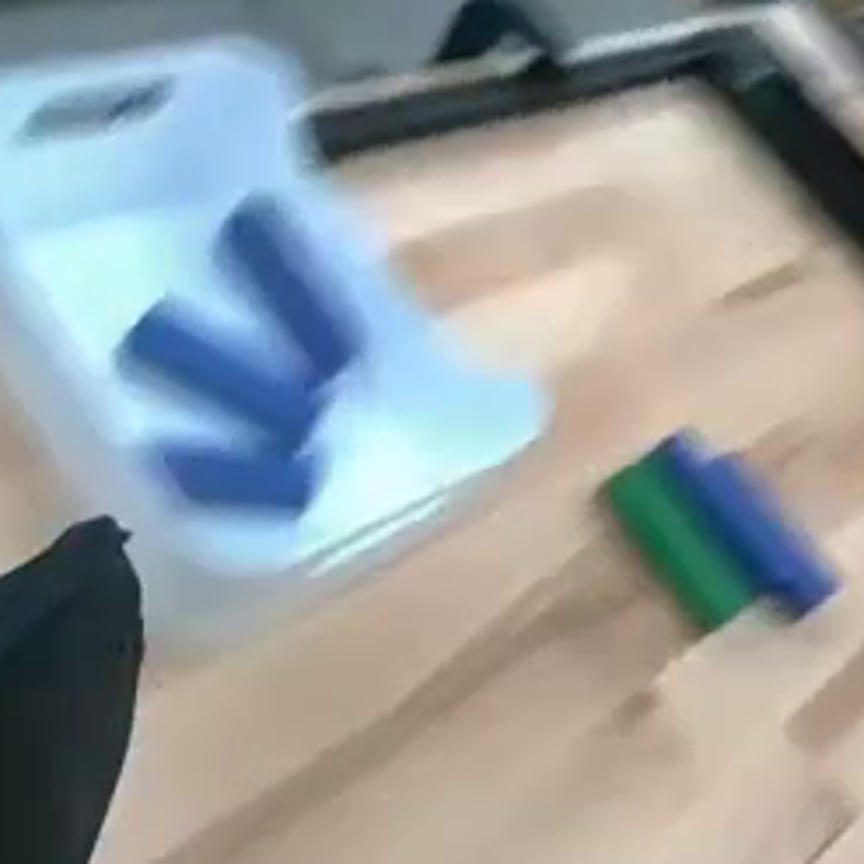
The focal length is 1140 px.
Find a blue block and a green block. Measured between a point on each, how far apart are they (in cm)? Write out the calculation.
Blue block: pixel (743, 519), depth ≈ 47.1 cm
Green block: pixel (690, 561), depth ≈ 45.8 cm
Difference in the image plane ≈ 2.9 cm
Depth difference = 47.1 - 45.8 = 1.3 cm
Distance = √(difference in the image plane² + depth difference²) = √(2.9² + 1.3²) = 3.2 cm
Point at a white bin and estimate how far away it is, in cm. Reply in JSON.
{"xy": [106, 152], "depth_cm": 42.6}
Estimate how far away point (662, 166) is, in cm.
64.5
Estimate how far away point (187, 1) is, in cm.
192.7
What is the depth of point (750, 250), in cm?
62.9
